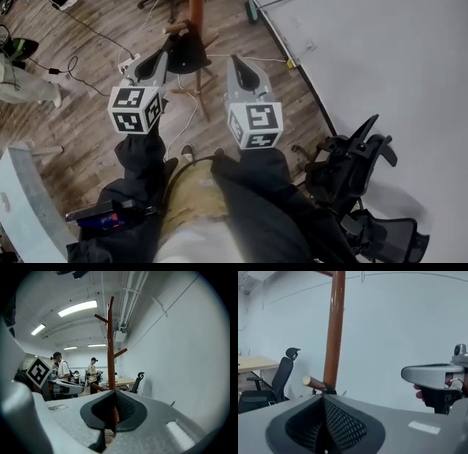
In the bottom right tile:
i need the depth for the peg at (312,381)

14.0 cm.

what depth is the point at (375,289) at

100.3 cm.

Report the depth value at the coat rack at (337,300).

17.6 cm.

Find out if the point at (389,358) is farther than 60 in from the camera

Nope.

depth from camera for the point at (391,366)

108.5 cm.

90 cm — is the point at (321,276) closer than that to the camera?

Nope.

